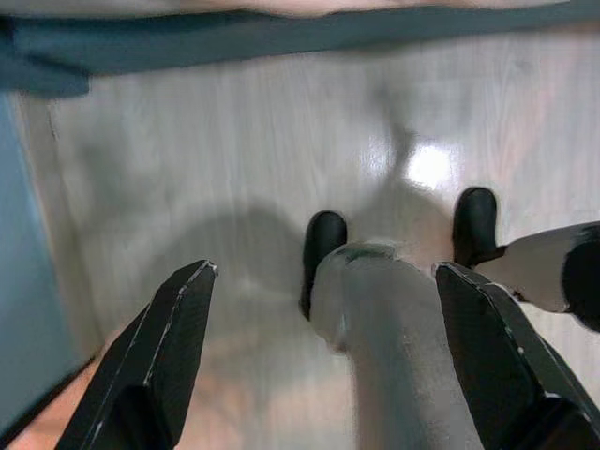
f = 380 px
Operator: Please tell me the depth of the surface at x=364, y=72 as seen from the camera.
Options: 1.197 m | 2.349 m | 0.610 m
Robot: 0.610 m
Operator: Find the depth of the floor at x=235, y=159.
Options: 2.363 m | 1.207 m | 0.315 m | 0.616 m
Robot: 0.616 m
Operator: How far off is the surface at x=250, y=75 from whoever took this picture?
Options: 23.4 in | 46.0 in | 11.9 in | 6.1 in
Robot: 23.4 in
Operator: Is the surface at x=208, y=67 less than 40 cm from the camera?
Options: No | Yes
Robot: No
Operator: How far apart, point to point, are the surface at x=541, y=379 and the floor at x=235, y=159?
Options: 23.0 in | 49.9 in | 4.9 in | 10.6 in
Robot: 23.0 in
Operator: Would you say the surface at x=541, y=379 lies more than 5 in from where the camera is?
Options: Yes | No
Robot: No
